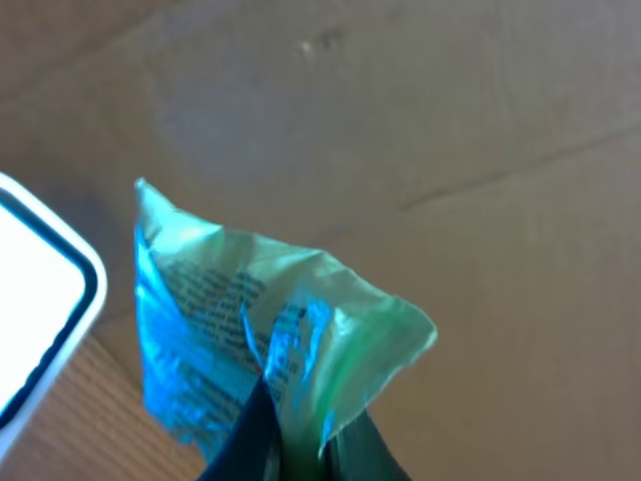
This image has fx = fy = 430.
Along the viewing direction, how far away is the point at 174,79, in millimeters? 217 millimeters
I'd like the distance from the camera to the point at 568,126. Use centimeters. 21.6 centimeters
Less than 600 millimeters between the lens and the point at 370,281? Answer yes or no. Yes
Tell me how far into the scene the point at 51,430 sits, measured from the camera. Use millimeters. 245 millimeters
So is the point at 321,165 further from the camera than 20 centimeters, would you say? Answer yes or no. Yes
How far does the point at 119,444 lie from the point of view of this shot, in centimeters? 28.4 centimeters
